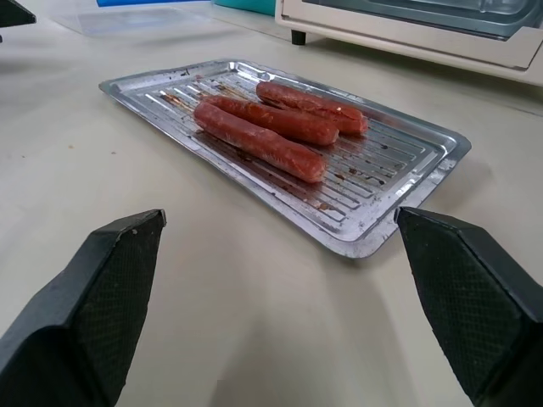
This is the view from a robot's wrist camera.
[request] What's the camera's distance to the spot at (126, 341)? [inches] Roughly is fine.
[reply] 3 in
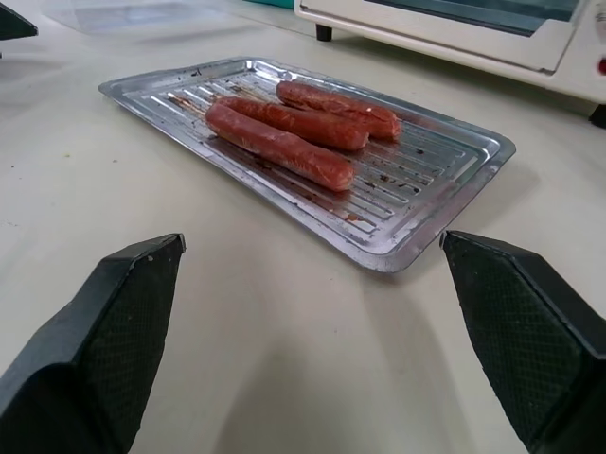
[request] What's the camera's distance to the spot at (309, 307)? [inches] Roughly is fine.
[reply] 5 in
